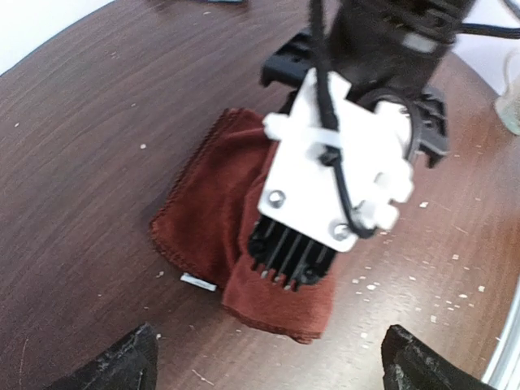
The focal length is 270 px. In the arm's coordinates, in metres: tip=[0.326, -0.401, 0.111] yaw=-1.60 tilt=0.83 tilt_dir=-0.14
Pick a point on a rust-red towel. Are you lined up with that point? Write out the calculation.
Rust-red towel: pixel (203, 203)
Spot straight below the gripper: (252, 329)
Offset right in the image: about -0.040 m
Offset up in the image: about 0.090 m
Image right, in the arm's axes = (cos(yaw), sin(yaw)) = (cos(-1.60), sin(-1.60)) = (-0.029, -1.000)
Image up, in the arm's axes = (-sin(yaw), cos(yaw)) = (1.000, -0.029)
Move = offset right * image right + offset up * image up = -0.040 * (-0.029, -1.000) + 0.090 * (1.000, -0.029) = (0.091, 0.037) m
Target = tip + move = (0.326, -0.401) + (0.091, 0.037) = (0.417, -0.364) m
Distance to move = sqrt(0.091^2 + 0.037^2) = 0.098 m
Lined up (within 0.02 m)? 0.098 >= 0.02, so no
